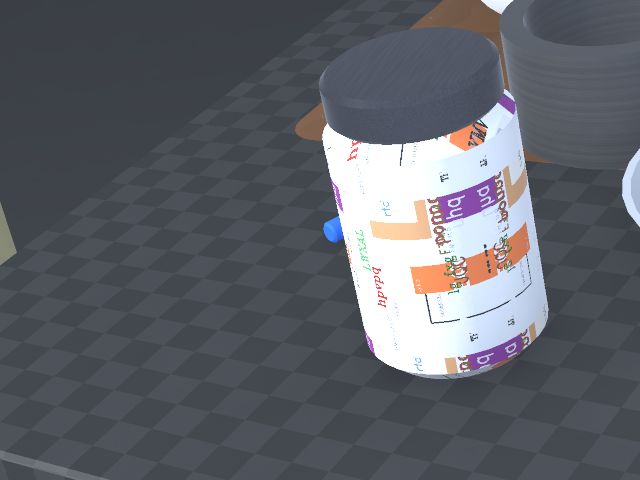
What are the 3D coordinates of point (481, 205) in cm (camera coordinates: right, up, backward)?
(4.9, 1.1, -51.3)

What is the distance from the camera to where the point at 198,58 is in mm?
2511

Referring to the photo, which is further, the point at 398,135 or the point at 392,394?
the point at 392,394

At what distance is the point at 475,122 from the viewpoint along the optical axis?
1.668ft

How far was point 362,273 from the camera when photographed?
53.8 centimetres

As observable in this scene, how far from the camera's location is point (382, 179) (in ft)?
1.668

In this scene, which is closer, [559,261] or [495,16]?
[559,261]

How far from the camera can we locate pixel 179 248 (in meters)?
0.665

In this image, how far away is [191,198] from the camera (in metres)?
0.702

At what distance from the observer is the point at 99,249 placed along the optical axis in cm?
67.8

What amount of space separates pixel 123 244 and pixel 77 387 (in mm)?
102

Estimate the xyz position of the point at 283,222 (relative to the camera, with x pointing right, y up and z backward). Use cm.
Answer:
(-1.4, 0.7, -66.7)

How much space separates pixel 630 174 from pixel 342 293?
0.366 ft

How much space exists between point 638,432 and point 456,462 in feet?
0.181

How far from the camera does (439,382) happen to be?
547mm

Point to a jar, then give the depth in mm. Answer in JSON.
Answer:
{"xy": [434, 201], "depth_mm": 509}

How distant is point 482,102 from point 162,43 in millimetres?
2128
